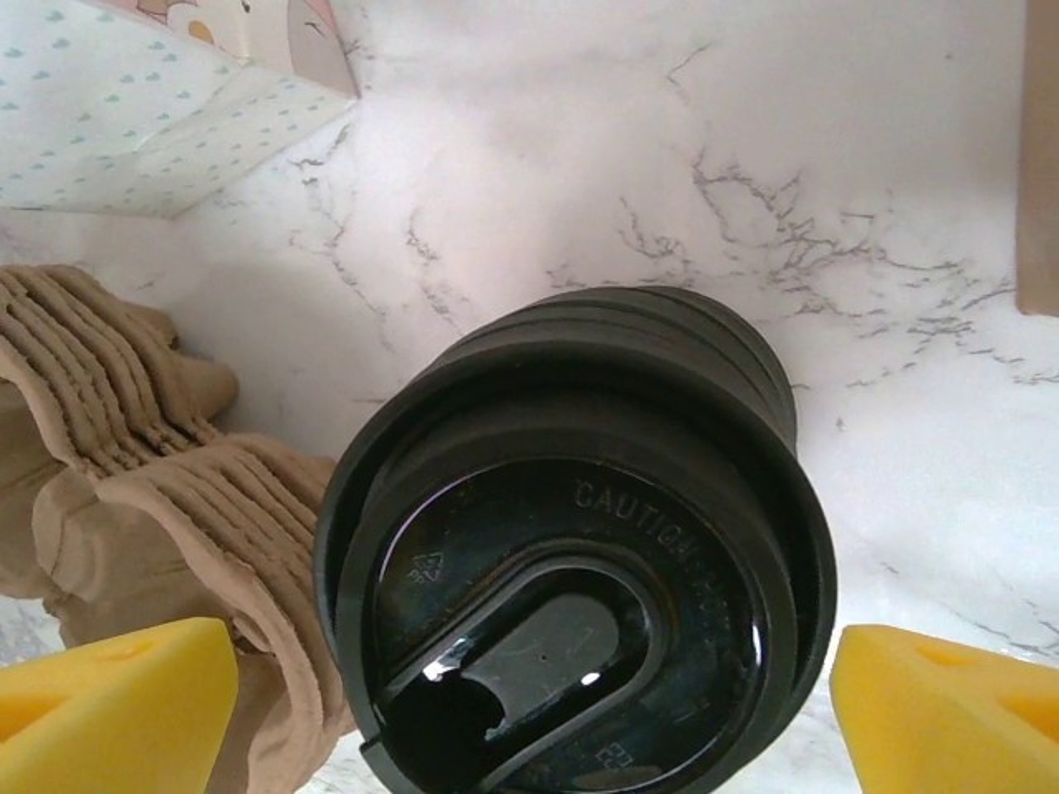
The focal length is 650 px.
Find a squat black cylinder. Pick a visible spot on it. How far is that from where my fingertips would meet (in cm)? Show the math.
Where the fingertips would meet: at (533, 653), depth: about 9.3 cm
Squat black cylinder: at (575, 558), depth: about 9.4 cm
Ahead = object depth - fingertip depth = 9.4 - 9.3 = 0.1 cm
Right of the fingertips: about 0.6 cm
Down from the fingertips: about -1.3 cm
Distance = sqrt(ahead^2 + right^2 + down^2) = sqrt(0.1^2 + 0.6^2 + (-1.3)^2) = 1.4 cm
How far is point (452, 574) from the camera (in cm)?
10.0
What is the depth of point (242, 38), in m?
0.18
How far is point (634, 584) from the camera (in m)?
0.09
